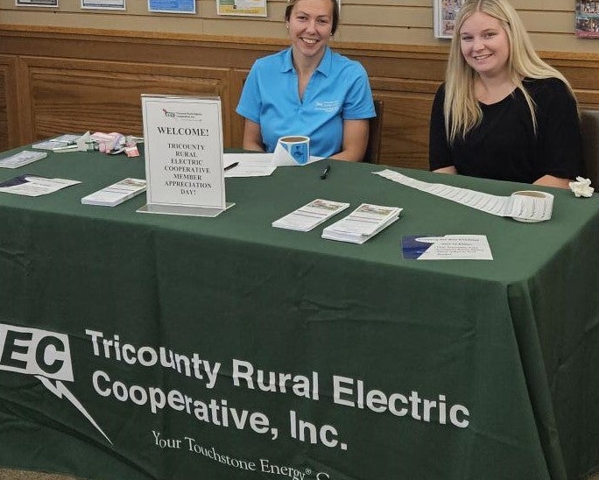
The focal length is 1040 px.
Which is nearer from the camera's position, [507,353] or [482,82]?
[507,353]

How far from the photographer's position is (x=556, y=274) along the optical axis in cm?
229

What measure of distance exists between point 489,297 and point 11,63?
3.40 metres

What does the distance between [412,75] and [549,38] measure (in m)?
0.55

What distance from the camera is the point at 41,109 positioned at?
4.89 meters

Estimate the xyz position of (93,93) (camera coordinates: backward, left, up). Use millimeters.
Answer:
(-4753, 942, 670)

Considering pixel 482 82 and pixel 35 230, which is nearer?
pixel 35 230

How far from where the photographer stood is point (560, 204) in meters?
2.63

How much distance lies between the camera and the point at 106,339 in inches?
105

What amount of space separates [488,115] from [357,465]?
4.56ft

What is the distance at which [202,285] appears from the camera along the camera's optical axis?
8.14 feet

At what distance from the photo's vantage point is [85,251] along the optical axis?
2631 mm

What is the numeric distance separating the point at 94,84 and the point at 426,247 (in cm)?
280

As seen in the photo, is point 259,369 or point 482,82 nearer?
point 259,369

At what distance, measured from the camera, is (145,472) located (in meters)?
2.77

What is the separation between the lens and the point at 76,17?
185 inches

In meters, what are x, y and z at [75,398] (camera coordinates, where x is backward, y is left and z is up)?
(-2.79, 0.60, -0.43)

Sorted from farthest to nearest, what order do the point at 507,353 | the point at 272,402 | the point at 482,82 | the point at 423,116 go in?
1. the point at 423,116
2. the point at 482,82
3. the point at 272,402
4. the point at 507,353

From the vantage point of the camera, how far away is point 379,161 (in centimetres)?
406

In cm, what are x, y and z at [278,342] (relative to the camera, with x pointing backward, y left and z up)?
(-242, 5, -24)

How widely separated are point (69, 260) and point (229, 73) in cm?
194

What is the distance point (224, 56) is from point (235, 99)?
0.19m

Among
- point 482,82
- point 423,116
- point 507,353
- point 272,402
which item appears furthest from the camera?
point 423,116
